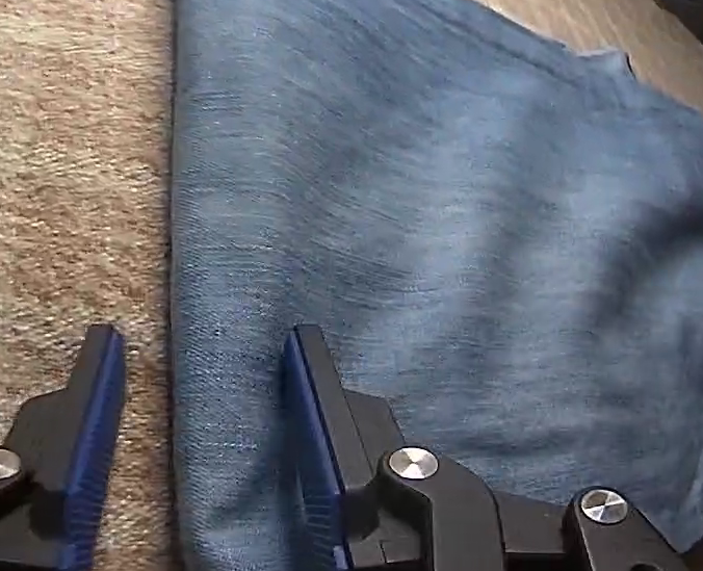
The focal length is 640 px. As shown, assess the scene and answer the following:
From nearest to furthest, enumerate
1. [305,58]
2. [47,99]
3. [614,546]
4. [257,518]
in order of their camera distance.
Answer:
[614,546] < [257,518] < [47,99] < [305,58]

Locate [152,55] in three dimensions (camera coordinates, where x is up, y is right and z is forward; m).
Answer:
(0.068, -0.058, 0.175)

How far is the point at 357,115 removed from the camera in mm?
194

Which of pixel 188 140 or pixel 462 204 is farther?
pixel 462 204

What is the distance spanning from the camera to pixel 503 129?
24.4 centimetres

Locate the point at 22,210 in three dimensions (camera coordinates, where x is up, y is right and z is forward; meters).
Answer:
(0.016, -0.075, 0.133)

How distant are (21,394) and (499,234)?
0.155m

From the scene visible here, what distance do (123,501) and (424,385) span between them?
8.2 centimetres

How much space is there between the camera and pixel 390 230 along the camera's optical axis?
185 millimetres

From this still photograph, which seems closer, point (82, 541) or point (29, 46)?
point (82, 541)

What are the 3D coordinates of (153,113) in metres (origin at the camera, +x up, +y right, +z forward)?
(0.047, -0.054, 0.166)

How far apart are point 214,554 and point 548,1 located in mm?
445

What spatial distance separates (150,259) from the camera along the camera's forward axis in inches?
5.86

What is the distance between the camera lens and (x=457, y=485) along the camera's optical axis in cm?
8.5

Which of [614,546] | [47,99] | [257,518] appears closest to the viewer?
[614,546]

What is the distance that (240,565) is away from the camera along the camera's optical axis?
11.9cm

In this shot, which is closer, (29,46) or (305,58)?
(29,46)

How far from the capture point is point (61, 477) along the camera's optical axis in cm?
7.6

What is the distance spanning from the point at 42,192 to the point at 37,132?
0.018m

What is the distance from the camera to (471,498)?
0.082 m

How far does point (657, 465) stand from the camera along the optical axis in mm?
220

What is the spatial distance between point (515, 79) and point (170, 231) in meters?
0.186

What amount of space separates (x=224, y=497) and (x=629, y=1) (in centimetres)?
71.6
